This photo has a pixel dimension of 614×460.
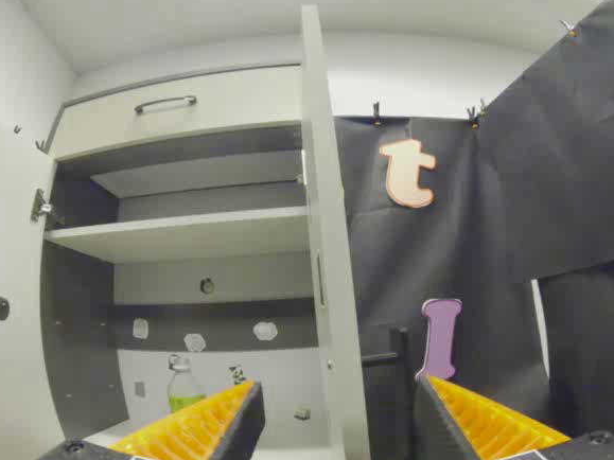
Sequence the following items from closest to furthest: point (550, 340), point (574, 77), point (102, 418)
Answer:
point (102, 418) < point (574, 77) < point (550, 340)

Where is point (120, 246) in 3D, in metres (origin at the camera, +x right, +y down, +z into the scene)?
(-0.338, 0.029, 0.540)

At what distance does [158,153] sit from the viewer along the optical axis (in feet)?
1.85

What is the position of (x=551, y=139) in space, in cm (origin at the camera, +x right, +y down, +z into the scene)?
(65.4, -29.2, 70.0)

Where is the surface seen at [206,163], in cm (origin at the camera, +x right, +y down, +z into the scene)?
(-20.0, -15.0, 63.4)

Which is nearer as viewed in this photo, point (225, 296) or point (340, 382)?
point (340, 382)

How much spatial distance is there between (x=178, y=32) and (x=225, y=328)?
2300mm

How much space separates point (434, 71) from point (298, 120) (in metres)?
1.85

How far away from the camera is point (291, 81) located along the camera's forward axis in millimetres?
571

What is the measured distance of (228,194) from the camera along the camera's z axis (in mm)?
737

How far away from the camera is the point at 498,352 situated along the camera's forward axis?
0.83 meters

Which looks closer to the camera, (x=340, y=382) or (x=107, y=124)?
(x=340, y=382)

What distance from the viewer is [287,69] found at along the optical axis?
0.59 metres

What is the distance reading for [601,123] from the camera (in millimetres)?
510

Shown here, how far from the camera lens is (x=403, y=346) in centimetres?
19.4

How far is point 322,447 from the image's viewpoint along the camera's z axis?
490mm

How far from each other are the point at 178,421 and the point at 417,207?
1.01m

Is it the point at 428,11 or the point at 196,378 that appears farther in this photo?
the point at 428,11

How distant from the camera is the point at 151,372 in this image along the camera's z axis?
0.59 m

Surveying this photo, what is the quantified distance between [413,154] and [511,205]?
387 mm

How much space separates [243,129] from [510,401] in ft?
3.58

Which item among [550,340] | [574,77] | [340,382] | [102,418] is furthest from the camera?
[550,340]

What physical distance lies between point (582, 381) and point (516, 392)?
0.856 feet
